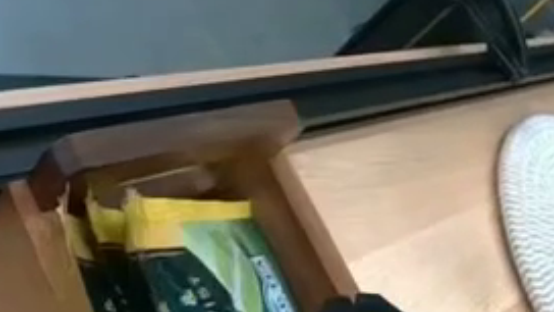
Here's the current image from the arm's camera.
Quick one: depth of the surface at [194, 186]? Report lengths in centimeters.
17.1 centimeters
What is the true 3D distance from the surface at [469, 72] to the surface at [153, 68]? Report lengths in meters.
1.091 meters
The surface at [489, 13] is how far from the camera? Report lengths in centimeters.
36.2 centimeters
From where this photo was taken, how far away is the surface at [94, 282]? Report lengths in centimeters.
12.8 centimeters
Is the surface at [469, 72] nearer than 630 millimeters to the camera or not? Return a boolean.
True
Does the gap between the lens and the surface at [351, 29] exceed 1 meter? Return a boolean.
True
